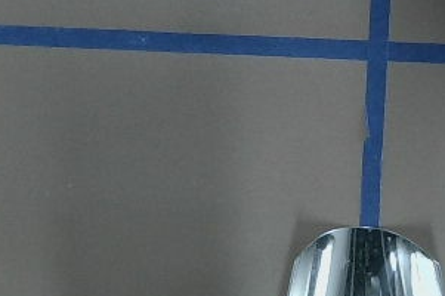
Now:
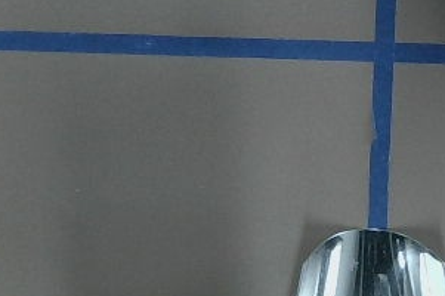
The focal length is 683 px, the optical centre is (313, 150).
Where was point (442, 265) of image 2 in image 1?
[433, 264]
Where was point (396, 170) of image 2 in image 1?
[389, 169]
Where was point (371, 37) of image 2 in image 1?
[366, 36]
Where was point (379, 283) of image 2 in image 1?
[370, 281]
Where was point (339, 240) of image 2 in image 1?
[330, 238]
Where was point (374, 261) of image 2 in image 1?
[366, 259]
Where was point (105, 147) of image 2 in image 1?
[98, 142]
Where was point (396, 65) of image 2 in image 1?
[390, 64]
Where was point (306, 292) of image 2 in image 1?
[297, 289]
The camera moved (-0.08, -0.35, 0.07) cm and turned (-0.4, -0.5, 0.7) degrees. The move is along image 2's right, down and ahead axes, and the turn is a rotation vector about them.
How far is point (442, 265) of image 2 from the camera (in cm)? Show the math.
Same point in image 1: (433, 264)
Lens distortion: small
Corrected for the turn = (433, 264) rotated by (0.4, 0.5, -0.7) degrees = (440, 258)
Parallax in y = 258 - 265 = -7 px, too small to triangulate
Depth by eye ≈ 33.9 cm
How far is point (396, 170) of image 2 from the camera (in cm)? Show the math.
Same point in image 1: (389, 169)
Lens distortion: small
Corrected for the turn = (389, 169) rotated by (0.4, 0.5, -0.7) degrees = (395, 163)
Parallax in y = 163 - 170 = -7 px, too small to triangulate
Depth by eye ≈ 34.7 cm
